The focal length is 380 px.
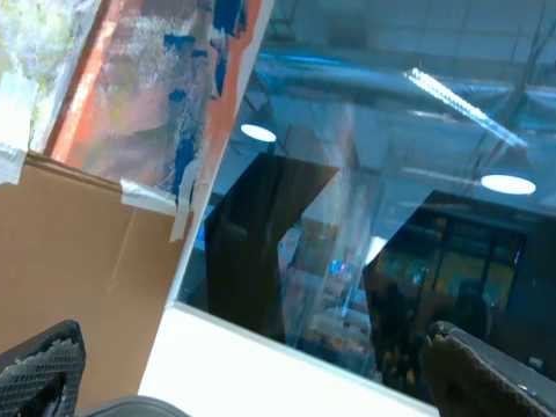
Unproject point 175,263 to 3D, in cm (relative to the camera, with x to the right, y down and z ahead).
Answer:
(-24.8, 13.3, 89.1)

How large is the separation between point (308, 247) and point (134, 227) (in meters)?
0.388

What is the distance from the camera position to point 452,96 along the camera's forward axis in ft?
2.769

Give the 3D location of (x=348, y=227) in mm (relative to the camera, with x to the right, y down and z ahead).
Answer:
(156, 43, 862)

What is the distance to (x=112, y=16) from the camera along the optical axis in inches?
22.55

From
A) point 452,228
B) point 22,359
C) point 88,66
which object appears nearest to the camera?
point 22,359

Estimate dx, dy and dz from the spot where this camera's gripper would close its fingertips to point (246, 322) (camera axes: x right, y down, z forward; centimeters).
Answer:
(-6.9, 23.7, 79.5)

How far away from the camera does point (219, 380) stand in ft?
2.815

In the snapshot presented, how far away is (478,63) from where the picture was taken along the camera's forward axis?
841mm

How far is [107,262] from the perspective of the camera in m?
0.680

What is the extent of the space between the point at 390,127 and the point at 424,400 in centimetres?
57.7

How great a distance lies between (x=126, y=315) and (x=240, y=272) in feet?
0.905

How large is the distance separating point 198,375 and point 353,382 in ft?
1.164

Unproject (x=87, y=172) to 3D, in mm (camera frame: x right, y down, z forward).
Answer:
(-312, -60, 593)

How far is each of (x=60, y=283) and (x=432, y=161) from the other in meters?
0.766

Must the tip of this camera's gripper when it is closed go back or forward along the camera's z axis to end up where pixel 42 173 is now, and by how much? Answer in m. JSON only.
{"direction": "forward", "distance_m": 0.421}

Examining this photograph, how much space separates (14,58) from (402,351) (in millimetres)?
840

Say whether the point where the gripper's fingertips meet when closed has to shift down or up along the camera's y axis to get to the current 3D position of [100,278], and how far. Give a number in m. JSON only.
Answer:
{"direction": "down", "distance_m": 0.096}

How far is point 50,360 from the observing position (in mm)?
77

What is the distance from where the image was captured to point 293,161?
917mm

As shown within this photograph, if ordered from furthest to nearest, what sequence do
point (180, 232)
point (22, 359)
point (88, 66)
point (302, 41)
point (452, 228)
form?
point (302, 41) → point (180, 232) → point (452, 228) → point (88, 66) → point (22, 359)

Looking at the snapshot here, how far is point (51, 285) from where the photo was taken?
0.578 metres

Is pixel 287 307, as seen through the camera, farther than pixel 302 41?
No

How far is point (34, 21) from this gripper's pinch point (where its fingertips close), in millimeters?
554

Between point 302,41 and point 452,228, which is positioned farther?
point 302,41

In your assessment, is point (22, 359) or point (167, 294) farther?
point (167, 294)

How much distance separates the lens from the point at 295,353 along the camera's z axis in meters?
0.842
